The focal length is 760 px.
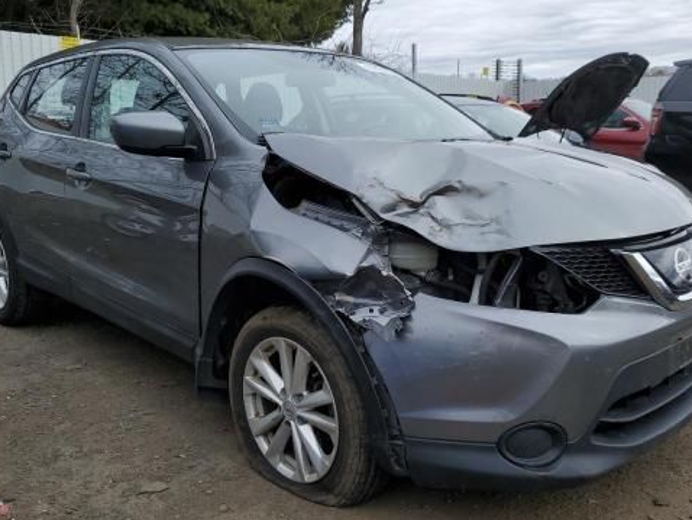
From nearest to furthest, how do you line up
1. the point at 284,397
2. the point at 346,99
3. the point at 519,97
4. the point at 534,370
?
the point at 534,370, the point at 284,397, the point at 346,99, the point at 519,97

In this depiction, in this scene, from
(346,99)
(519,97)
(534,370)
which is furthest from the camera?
(519,97)

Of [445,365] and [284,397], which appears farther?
[284,397]

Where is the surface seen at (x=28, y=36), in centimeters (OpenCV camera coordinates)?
(-454, -318, 1099)

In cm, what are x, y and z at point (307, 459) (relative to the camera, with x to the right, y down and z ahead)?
(-14, 73, 277)

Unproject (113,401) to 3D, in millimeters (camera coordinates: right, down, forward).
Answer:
(-1155, 705, 3791)

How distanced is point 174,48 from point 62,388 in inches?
72.0

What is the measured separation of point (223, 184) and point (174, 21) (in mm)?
12710

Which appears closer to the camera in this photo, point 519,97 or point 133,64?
point 133,64

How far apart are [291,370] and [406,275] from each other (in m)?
0.60

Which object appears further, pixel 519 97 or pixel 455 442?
pixel 519 97

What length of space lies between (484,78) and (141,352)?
21979mm

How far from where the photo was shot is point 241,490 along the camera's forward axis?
2.92 meters

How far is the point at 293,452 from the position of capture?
2.91 m

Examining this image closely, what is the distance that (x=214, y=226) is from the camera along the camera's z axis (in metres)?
2.96

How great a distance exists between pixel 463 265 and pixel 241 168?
0.99m

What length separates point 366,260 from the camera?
244 centimetres

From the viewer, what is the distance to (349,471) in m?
2.62

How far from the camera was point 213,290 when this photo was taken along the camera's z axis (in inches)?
118

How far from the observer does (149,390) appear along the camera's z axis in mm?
3931

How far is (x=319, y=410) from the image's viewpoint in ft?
8.86

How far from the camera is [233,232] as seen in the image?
287 cm

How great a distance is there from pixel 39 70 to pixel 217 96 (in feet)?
6.67
